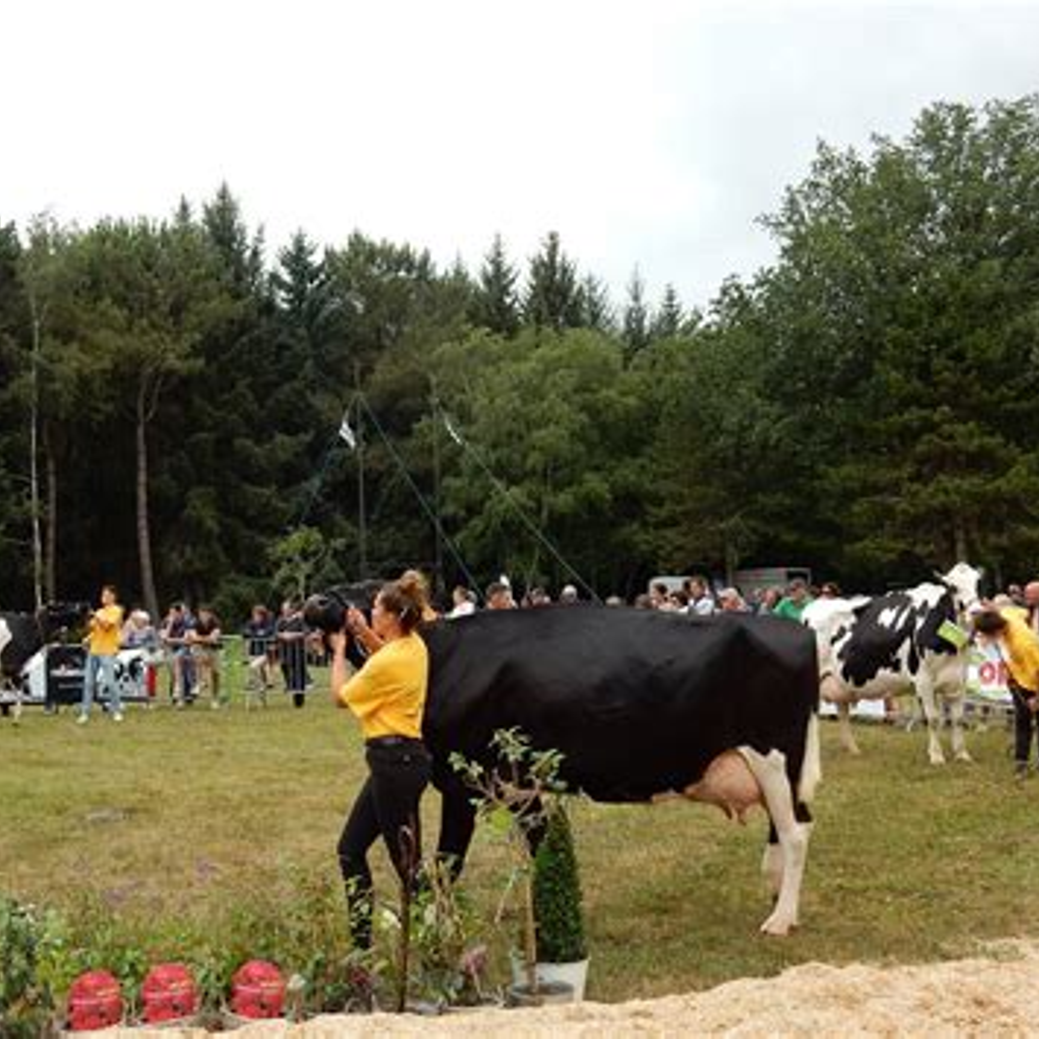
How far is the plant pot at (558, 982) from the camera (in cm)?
682.8
